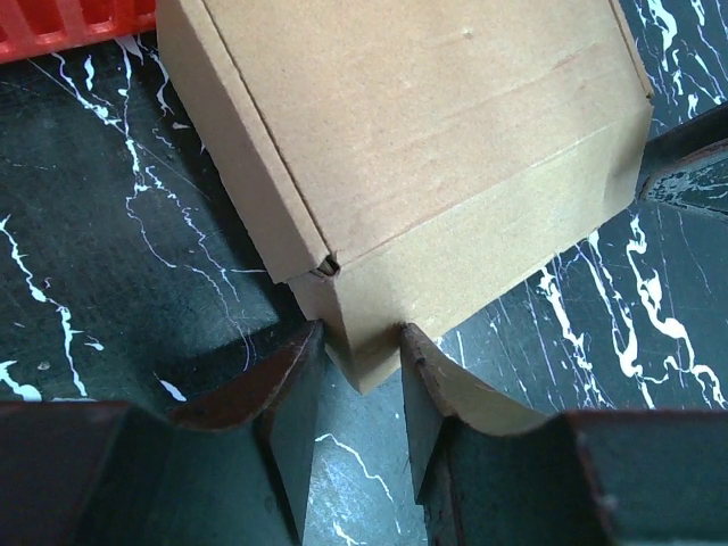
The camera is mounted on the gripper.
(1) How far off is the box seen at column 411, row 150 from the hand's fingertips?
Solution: 62 mm
